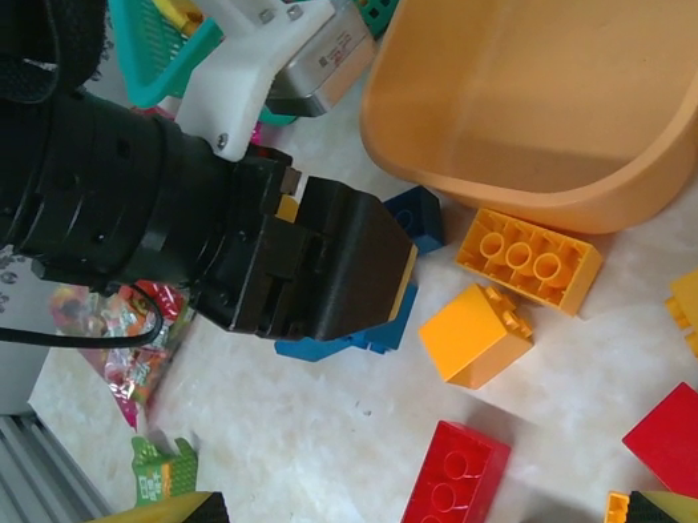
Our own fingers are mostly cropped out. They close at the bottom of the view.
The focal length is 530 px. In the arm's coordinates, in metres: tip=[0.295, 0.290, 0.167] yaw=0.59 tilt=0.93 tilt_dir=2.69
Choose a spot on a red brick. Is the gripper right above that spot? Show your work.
Red brick: at (452, 494)
Spot straight below the gripper: (621, 502)
Gap right in the picture ≈ -0.075 m
Gap up in the picture ≈ 0.003 m
Picture right, in the arm's axes = (cos(yaw), sin(yaw)) = (cos(0.59), sin(0.59)) = (0.831, 0.556)
Picture up, in the arm's axes = (-sin(yaw), cos(yaw)) = (-0.556, 0.831)
Move = gap right · picture right + gap up · picture up = -0.075 · (0.831, 0.556) + 0.003 · (-0.556, 0.831) = (-0.064, -0.039) m
Target = tip + move = (0.295, 0.290) + (-0.064, -0.039) = (0.231, 0.251) m
Length of the move = √((-0.064)² + (-0.039)²) = 0.075 m
Lined up (within 0.02 m)? 0.075 ≥ 0.02, so no
